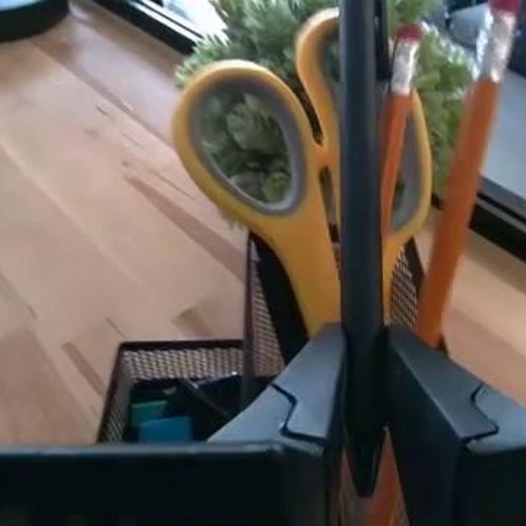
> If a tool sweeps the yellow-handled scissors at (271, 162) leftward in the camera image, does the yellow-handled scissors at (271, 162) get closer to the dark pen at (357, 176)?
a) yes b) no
b
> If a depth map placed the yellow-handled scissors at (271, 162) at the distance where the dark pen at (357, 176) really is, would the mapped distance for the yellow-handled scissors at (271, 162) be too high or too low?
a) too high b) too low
b
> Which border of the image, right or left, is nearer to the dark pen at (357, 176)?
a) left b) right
b
